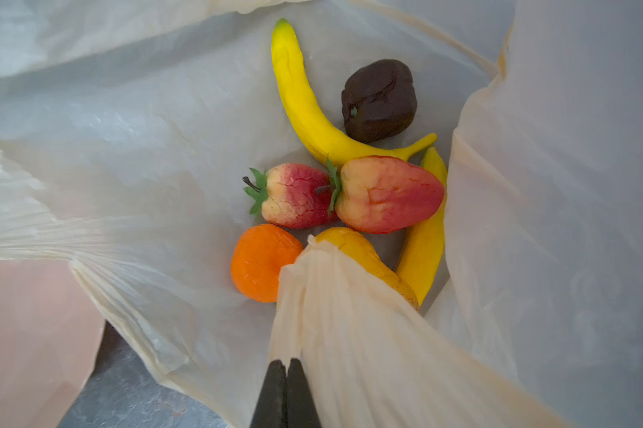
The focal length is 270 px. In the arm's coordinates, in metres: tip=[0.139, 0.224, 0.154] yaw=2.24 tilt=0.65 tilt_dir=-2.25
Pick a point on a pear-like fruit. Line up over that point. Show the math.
Pear-like fruit: at (359, 250)
Spot straight below the gripper: (311, 315)
Error right in the image ≈ 0.038 m
Error up in the image ≈ 0.050 m
Image right, in the arm's axes = (cos(yaw), sin(yaw)) = (cos(2.24), sin(2.24)) = (-0.620, 0.784)
Image up, in the arm's axes = (-sin(yaw), cos(yaw)) = (-0.784, -0.620)
Move = error right × image right + error up × image up = 0.038 × (-0.620, 0.784) + 0.050 × (-0.784, -0.620) = (-0.063, -0.001) m
Target = tip + move = (0.139, 0.224) + (-0.063, -0.001) = (0.076, 0.223) m
Length of the move = √((-0.063)² + (-0.001)²) = 0.063 m
Lined up before moving (within 0.02 m)? 0.063 ≥ 0.02, so no
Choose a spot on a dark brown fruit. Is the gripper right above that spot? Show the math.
Dark brown fruit: at (378, 101)
Spot straight below the gripper: (311, 315)
Error right in the image ≈ 0.057 m
Error up in the image ≈ 0.156 m
Image right, in the arm's axes = (cos(yaw), sin(yaw)) = (cos(2.24), sin(2.24)) = (-0.620, 0.784)
Image up, in the arm's axes = (-sin(yaw), cos(yaw)) = (-0.784, -0.620)
Move = error right × image right + error up × image up = 0.057 × (-0.620, 0.784) + 0.156 × (-0.784, -0.620) = (-0.158, -0.052) m
Target = tip + move = (0.139, 0.224) + (-0.158, -0.052) = (-0.019, 0.172) m
Length of the move = √((-0.158)² + (-0.052)²) = 0.166 m
Lined up (within 0.02 m)? 0.166 ≥ 0.02, so no
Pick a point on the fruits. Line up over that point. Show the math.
Fruits: at (386, 195)
Spot straight below the gripper: (311, 315)
Error right in the image ≈ 0.057 m
Error up in the image ≈ 0.085 m
Image right, in the arm's axes = (cos(yaw), sin(yaw)) = (cos(2.24), sin(2.24)) = (-0.620, 0.784)
Image up, in the arm's axes = (-sin(yaw), cos(yaw)) = (-0.784, -0.620)
Move = error right × image right + error up × image up = 0.057 × (-0.620, 0.784) + 0.085 × (-0.784, -0.620) = (-0.102, -0.008) m
Target = tip + move = (0.139, 0.224) + (-0.102, -0.008) = (0.037, 0.216) m
Length of the move = √((-0.102)² + (-0.008)²) = 0.102 m
Lined up before moving (within 0.02 m)? 0.102 ≥ 0.02, so no
